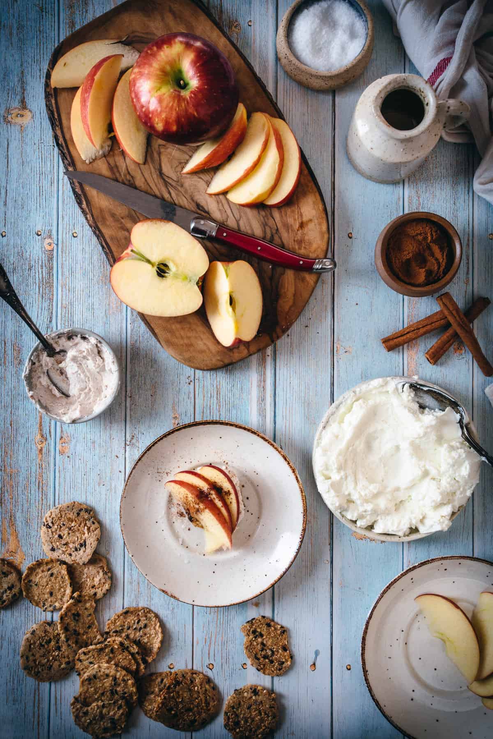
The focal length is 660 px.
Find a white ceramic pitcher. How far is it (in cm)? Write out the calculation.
Position in the image: (398, 126)
Edges: (353, 165), (435, 95)
Span in the image = sqrt((435 - 353)^2 + (165 - 95)^2) = 108 px
Actual span ≈ 8.2 cm
Depth = focal length * actual span / span in the image = 660 * 8.2 / 108 = 50.1 cm
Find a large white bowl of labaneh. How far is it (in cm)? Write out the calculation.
Position in the image: (392, 462)
Edges: (329, 409), (456, 514)
Span in the image = sqrt((456 - 329)^2 + (514 - 409)^2) = 165 px
Actual span ≈ 12.9 cm
Depth = focal length * actual span / span in the image = 660 * 12.9 / 165 = 51.6 cm
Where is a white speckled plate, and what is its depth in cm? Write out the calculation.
Position in the image: (186, 542)
Edges: (125, 544), (301, 486)
Span in the image = sqrt((301 - 125)^2 + (544 - 486)^2) = 185 px
Actual span ≈ 15.1 cm
Depth = focal length * actual span / span in the image = 660 * 15.1 / 185 = 53.9 cm
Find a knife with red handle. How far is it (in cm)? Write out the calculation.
Position in the image: (201, 224)
Edges: (63, 173), (332, 270)
Span in the image = sqrt((332 - 63)^2 + (270 - 173)^2) = 286 px
Actual span ≈ 22.6 cm
Depth = focal length * actual span / span in the image = 660 * 22.6 / 286 = 52.2 cm
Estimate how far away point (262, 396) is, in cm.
55.5
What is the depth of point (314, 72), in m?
0.521
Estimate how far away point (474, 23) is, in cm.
51.5
